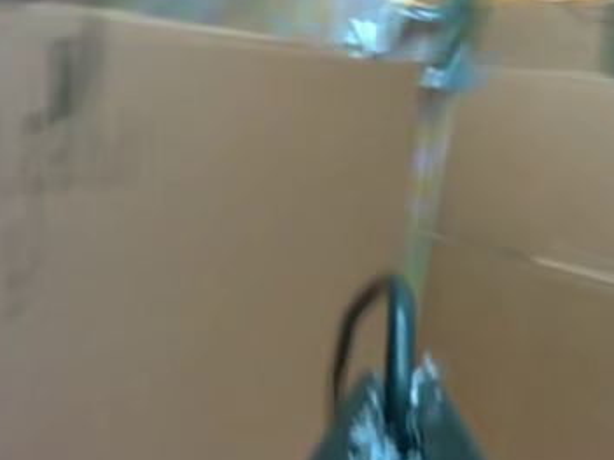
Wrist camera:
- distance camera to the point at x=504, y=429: 100 cm
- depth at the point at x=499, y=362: 98 cm
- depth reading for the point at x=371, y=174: 86 cm
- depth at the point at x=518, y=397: 97 cm
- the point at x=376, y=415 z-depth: 8 cm
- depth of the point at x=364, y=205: 87 cm
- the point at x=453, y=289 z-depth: 101 cm
